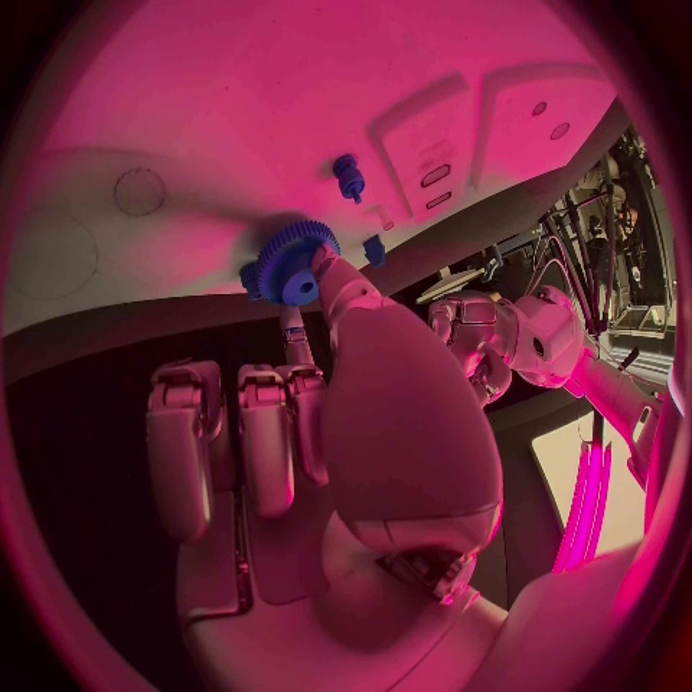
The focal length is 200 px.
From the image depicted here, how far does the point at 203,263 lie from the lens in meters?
0.111

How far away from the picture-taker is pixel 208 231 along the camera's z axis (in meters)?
0.089

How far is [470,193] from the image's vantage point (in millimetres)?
144

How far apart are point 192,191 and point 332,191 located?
0.078m

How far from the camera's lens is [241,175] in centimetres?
6.9

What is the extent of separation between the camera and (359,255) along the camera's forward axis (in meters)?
0.220

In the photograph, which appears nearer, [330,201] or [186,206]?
[186,206]

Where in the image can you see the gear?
[294,263]

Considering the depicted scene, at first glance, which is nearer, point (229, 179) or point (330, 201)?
point (229, 179)

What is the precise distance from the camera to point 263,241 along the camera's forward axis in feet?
0.408

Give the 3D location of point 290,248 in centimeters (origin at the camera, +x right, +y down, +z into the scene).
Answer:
(-3.2, -5.0, 11.7)

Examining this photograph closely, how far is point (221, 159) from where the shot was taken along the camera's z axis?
0.057 meters

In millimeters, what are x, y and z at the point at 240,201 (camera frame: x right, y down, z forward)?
(-52, -60, 83)

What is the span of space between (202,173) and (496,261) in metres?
1.468

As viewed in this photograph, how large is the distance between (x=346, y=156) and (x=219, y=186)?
0.064 meters

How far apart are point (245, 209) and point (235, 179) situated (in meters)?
0.021

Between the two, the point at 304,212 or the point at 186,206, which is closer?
the point at 186,206

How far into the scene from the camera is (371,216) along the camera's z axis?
149 mm
